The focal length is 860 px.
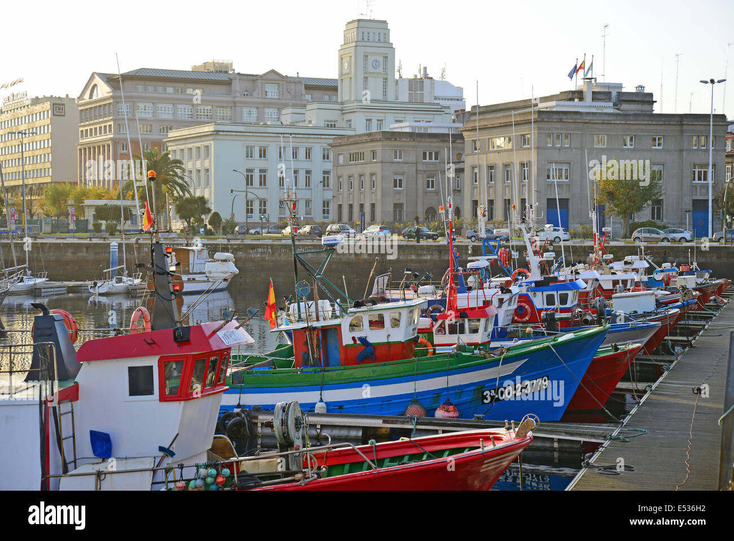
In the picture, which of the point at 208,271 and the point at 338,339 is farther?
the point at 208,271

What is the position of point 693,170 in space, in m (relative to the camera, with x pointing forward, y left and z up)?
(71.31, -27.06, 8.28)

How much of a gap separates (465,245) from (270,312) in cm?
3790

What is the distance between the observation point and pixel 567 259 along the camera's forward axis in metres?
57.4

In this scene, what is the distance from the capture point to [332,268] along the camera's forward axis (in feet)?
197

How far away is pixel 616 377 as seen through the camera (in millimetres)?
23094

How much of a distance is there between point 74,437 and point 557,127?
203ft

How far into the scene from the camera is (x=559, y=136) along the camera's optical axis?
2763 inches

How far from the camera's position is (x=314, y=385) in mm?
20438

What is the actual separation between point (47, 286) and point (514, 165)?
35.8 metres

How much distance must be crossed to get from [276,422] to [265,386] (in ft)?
18.5

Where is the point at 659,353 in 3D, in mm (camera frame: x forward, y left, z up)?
(32688, -11119, -3152)

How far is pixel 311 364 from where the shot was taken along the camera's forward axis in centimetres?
2159

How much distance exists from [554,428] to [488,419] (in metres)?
2.82

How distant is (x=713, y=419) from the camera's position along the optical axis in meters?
18.9

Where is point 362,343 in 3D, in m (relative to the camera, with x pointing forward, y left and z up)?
(21.30, 0.10, -1.82)

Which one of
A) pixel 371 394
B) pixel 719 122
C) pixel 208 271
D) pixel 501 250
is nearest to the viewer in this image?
pixel 371 394

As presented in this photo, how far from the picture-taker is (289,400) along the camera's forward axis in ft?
68.2

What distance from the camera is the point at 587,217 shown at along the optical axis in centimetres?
7131

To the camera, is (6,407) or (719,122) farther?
(719,122)
